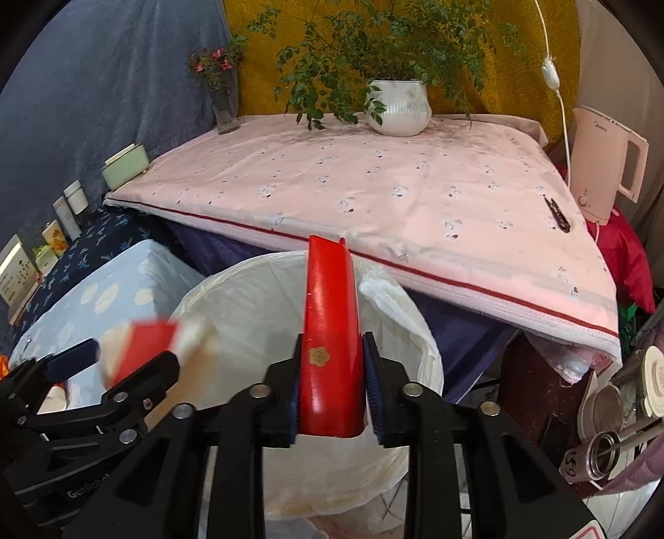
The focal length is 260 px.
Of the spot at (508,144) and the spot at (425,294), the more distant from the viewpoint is the spot at (508,144).
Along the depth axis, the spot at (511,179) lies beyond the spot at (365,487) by 22.2 centimetres.
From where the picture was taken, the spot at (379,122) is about 48.6 centimetres away.
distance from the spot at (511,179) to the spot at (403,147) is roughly 21.8 centimetres
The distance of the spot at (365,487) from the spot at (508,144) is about 70.0 centimetres.
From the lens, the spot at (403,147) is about 44.5 centimetres away.
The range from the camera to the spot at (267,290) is 29.6 centimetres.
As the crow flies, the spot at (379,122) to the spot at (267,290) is 44.5 centimetres.
